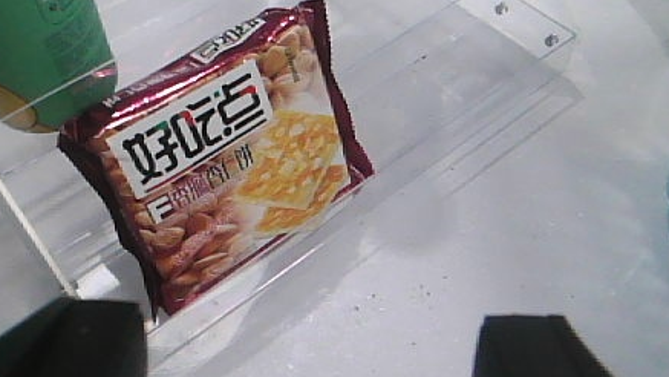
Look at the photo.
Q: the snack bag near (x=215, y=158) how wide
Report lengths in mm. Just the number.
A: 132
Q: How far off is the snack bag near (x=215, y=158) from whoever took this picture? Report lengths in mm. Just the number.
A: 361
